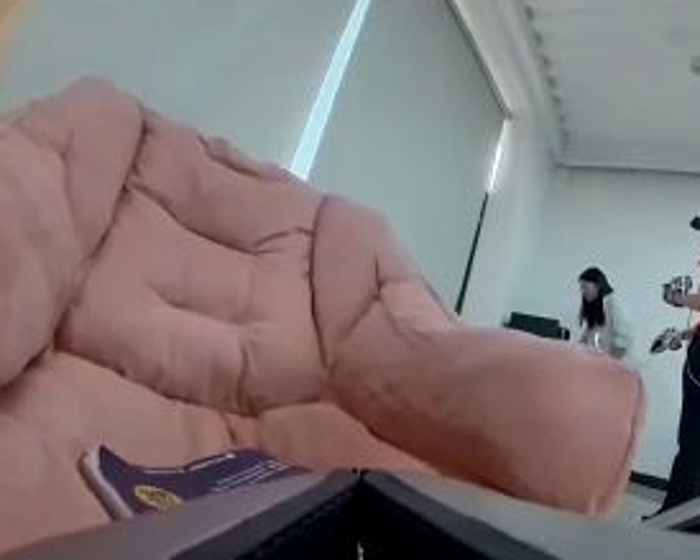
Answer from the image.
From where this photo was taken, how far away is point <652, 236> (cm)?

280.1 centimetres.

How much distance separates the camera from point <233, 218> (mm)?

623 millimetres.

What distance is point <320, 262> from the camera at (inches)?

26.6 inches.

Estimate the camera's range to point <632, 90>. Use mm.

2405 millimetres.

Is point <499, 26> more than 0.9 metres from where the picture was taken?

Yes.

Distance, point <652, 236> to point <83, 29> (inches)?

151.6 inches.

